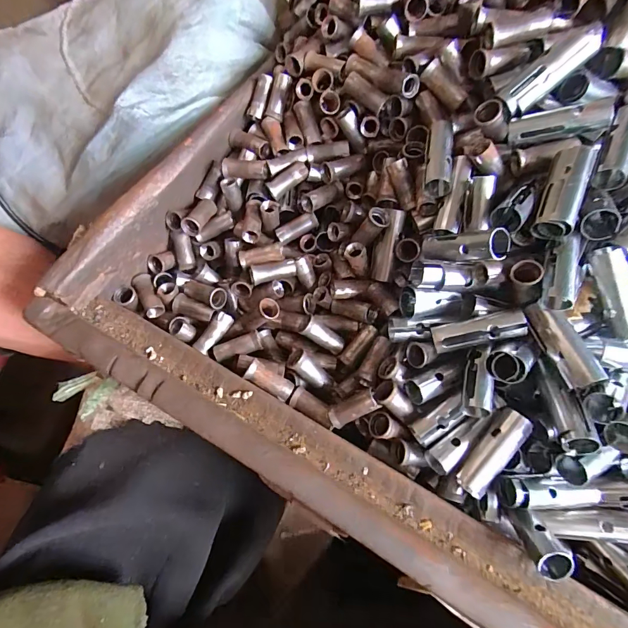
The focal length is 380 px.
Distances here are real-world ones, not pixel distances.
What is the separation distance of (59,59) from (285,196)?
19.1 cm

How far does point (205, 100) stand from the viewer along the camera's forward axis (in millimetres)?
234

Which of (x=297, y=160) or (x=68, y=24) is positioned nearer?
(x=297, y=160)

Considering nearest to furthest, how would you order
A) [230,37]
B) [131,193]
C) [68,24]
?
[131,193], [230,37], [68,24]

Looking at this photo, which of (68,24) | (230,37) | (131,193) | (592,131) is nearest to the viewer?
(592,131)

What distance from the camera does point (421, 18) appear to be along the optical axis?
0.199 metres

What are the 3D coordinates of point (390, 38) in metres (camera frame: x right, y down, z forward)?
(0.042, -0.150, 0.206)

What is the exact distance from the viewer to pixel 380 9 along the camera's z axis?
0.205 metres

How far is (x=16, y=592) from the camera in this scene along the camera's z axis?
177 mm

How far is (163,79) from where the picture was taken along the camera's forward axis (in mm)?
228

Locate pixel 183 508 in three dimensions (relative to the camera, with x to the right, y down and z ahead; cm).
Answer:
(-7.4, 11.1, 21.7)

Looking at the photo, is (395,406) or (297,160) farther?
(297,160)

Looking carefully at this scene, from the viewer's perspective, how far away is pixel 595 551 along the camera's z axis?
0.158m

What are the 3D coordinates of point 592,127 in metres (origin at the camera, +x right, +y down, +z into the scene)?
(0.113, -0.076, 0.154)

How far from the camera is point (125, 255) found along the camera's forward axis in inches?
8.00

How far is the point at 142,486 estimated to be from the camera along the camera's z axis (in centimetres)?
21.1

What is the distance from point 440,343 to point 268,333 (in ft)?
0.307

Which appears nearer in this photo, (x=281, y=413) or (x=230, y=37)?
(x=281, y=413)

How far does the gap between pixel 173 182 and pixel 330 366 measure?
13.2cm

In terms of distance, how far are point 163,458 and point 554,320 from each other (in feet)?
0.711

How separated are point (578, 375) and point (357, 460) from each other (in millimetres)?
92

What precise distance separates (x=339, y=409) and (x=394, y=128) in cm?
14.8

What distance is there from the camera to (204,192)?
22.5 centimetres
